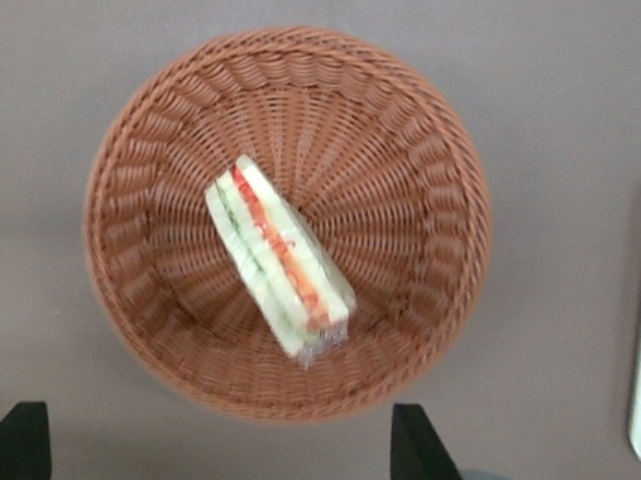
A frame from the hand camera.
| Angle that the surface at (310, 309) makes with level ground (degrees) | 37 deg |
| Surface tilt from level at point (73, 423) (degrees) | 0 deg |
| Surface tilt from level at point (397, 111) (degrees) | 64 deg |
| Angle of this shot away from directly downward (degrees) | 13 deg |
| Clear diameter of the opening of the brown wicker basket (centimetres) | 27.3 centimeters |
